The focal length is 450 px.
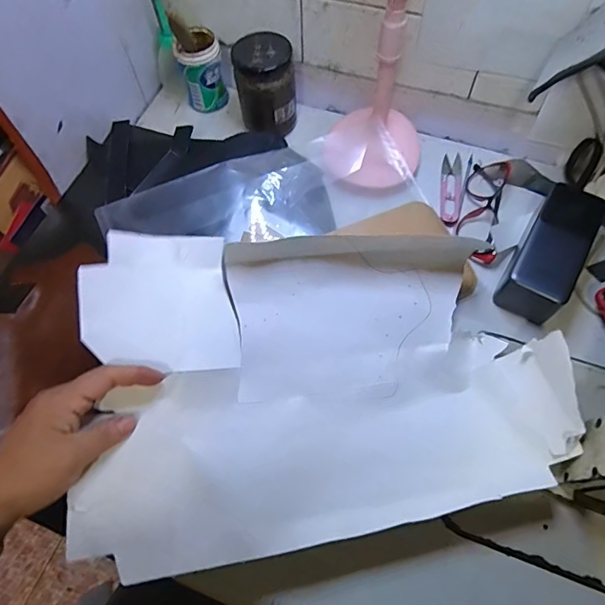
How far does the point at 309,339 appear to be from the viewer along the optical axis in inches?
16.03

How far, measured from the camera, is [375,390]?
15.66 inches

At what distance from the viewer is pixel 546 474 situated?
0.35 meters

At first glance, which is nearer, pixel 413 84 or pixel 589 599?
pixel 589 599

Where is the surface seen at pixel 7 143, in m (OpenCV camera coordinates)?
(-0.297, -0.160, 0.456)

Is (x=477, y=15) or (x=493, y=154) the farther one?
(x=493, y=154)

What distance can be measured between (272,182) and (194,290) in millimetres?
143

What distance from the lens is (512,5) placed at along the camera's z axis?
42.4 cm

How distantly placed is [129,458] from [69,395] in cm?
6.7

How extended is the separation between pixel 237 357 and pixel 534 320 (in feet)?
0.94

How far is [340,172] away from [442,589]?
0.39 m

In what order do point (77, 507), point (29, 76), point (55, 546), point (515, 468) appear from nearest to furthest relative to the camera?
point (77, 507) < point (515, 468) < point (29, 76) < point (55, 546)

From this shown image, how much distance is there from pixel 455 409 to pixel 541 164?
12.87 inches

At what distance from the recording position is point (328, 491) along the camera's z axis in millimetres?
352

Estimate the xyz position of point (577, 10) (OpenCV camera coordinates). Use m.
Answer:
(0.246, -0.262, 0.405)

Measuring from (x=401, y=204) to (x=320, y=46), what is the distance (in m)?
0.21

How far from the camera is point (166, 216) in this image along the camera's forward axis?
0.44 m

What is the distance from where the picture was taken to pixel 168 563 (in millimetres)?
315

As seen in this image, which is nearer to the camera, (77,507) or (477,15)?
(77,507)

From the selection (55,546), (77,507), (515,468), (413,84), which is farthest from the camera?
(55,546)

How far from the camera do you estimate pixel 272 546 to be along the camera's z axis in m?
0.33

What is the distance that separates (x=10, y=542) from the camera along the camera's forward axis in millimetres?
1056

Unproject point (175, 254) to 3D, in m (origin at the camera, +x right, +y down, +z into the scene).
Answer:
(-0.113, -0.043, 0.401)
